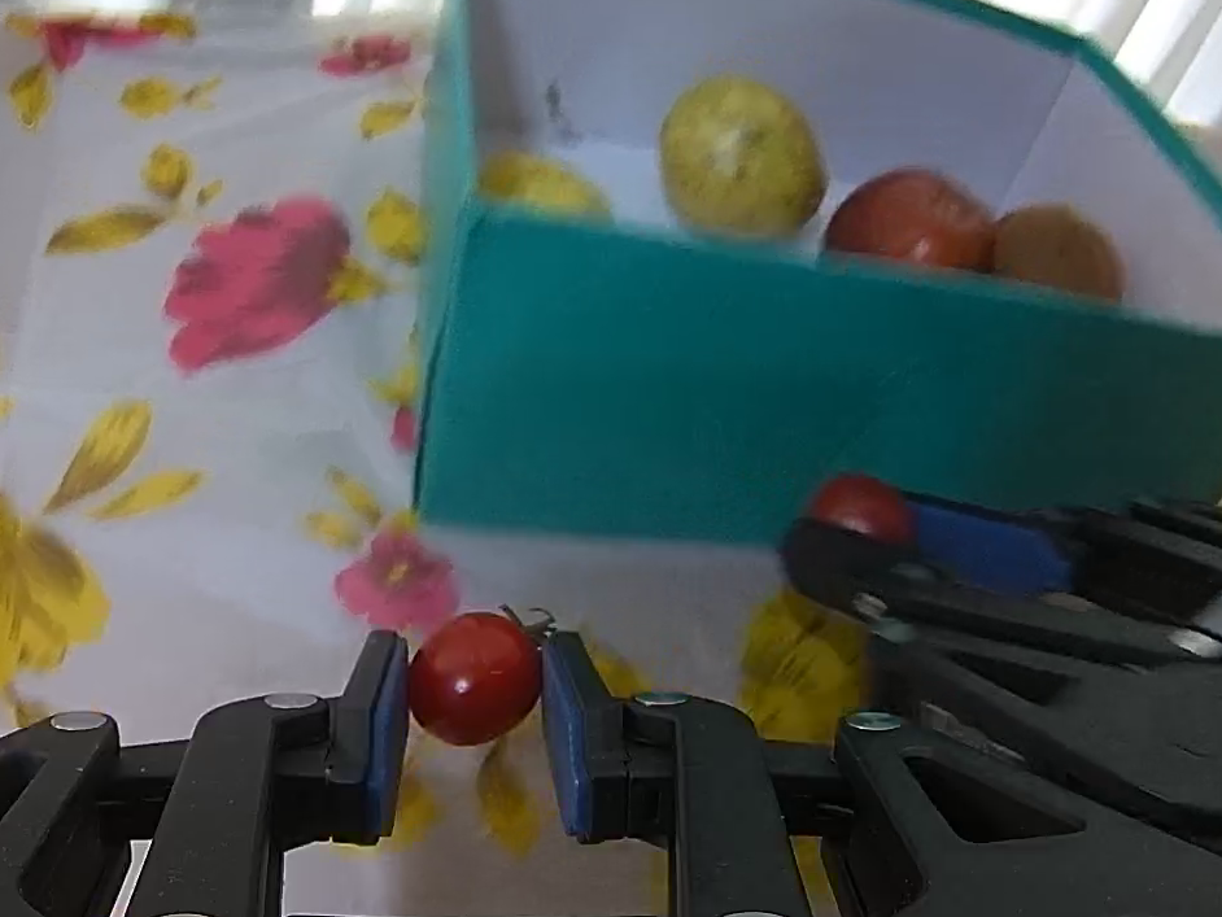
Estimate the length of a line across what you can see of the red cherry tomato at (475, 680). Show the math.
Real span: about 2.0 cm
Endpoints: (475, 611), (475, 746)
Span in pixels = 746 - 611 = 135 px
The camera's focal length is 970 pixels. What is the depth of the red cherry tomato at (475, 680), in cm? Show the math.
Distance = focal length * real span / span in pixels = 970 * 2.0 / 135 = 14.4 cm
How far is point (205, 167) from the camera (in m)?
0.364
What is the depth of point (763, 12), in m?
0.357
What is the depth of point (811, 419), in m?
0.230
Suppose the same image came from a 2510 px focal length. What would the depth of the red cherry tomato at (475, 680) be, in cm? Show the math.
Distance = focal length * real span / span in pixels = 2510 * 2.0 / 135 = 37.2 cm
